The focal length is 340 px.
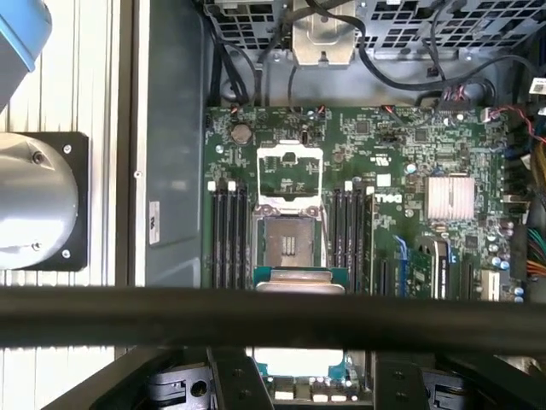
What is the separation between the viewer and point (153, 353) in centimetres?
9.5

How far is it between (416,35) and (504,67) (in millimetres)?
100

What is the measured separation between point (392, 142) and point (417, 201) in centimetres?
6.5

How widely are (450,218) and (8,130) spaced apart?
1.648 feet

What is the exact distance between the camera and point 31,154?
1.148 feet

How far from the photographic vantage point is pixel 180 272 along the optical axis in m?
0.30

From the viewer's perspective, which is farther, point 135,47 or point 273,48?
point 273,48

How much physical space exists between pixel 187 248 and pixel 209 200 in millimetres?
60

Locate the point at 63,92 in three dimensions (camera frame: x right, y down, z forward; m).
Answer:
(-0.245, -0.136, 0.389)

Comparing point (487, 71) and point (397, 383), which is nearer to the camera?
point (397, 383)

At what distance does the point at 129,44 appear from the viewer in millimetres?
206

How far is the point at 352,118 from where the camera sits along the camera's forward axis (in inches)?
13.63

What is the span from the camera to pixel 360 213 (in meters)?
0.34

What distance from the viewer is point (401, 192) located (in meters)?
0.34

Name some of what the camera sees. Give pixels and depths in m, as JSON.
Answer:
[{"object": "motherboard", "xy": [384, 171], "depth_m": 0.343}]

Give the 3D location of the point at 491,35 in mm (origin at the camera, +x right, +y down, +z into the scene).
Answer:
(210, -167, 320)

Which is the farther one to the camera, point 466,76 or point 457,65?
point 457,65

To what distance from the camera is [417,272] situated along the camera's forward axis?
0.30m
